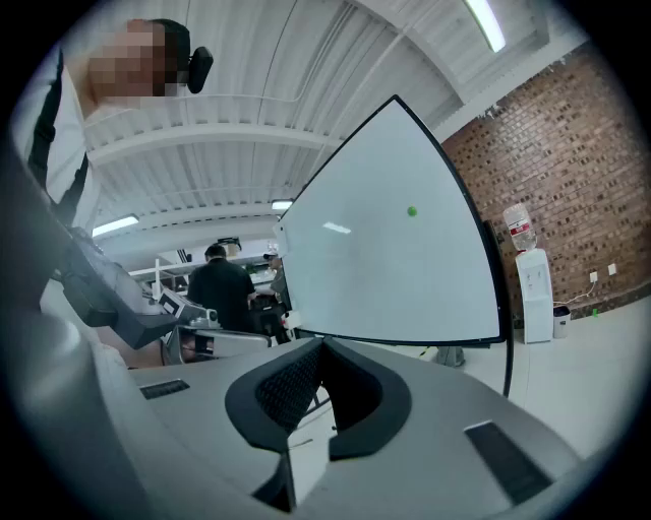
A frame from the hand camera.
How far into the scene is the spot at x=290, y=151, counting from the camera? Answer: 221.8 cm.
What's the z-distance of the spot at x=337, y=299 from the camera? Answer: 88.2 cm.
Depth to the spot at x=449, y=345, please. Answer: 42.5 cm.
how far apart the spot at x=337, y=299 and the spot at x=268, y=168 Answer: 261.7 cm.
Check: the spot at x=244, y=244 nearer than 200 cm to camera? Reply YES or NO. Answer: NO.
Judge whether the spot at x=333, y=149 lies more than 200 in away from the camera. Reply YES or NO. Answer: NO.
